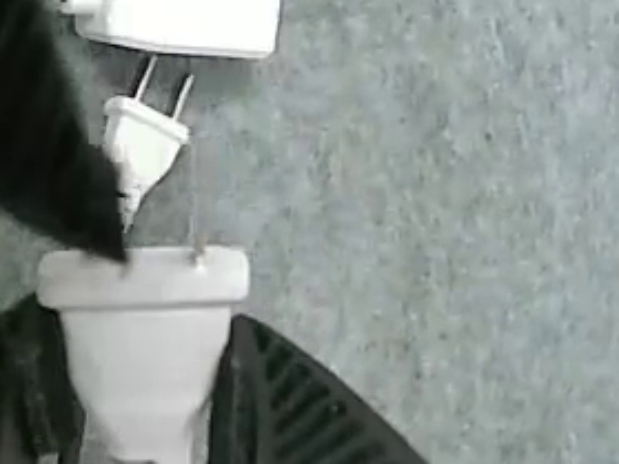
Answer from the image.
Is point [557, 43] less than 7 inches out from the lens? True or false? False
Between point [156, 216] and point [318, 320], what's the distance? 2.6 inches
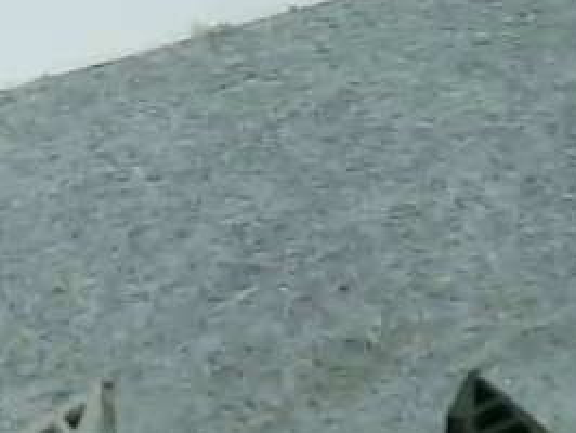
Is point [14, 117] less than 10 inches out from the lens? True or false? False
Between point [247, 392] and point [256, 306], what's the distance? 1.4 inches
